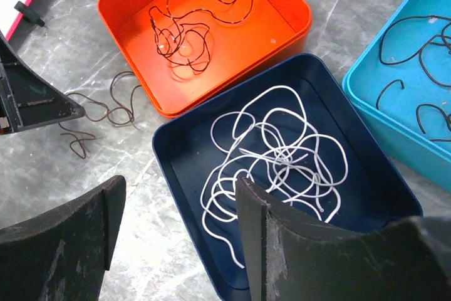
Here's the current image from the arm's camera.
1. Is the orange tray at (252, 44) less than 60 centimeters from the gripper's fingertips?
Yep.
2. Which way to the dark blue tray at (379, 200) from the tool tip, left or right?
Right.
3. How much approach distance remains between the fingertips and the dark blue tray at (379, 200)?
5.2 centimeters.
